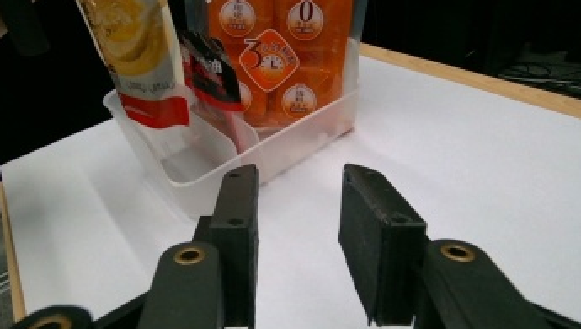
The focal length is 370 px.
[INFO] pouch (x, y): (133, 34)
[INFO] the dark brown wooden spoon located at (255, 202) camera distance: Can't see any dark brown wooden spoon
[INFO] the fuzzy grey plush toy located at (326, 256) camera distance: Not in frame
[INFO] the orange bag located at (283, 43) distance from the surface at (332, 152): 122 millimeters
